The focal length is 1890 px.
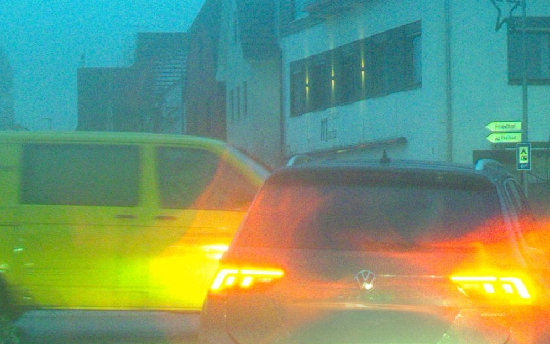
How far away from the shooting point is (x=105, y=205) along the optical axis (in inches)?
696

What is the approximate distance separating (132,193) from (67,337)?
146 cm

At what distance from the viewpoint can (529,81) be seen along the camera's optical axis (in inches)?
1893

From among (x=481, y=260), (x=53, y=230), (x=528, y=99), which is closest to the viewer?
(x=481, y=260)

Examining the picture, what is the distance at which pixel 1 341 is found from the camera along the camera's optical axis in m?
12.3

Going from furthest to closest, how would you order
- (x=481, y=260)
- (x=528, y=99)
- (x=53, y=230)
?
(x=528, y=99) > (x=53, y=230) > (x=481, y=260)

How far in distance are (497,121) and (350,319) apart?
3674 centimetres

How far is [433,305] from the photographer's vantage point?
8890mm

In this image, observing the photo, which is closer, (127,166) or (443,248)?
(443,248)

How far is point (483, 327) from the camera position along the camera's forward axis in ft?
28.9

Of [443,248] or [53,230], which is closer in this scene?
[443,248]

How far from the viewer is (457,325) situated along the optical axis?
8835mm

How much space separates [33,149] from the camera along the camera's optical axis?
1787cm

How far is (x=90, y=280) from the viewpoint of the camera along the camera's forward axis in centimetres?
1773

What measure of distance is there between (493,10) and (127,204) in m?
31.2

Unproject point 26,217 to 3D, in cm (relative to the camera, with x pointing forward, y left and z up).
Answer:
(1774, 231, -42)

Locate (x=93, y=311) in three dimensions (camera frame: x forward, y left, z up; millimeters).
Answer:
(17721, 1694, -1292)

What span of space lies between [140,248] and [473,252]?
907cm

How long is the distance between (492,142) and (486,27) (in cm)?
290

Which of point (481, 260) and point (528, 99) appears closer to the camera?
point (481, 260)

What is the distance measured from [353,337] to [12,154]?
31.3ft

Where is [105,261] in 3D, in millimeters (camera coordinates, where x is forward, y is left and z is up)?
(17718, 1572, -828)

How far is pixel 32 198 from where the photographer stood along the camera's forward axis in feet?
58.2
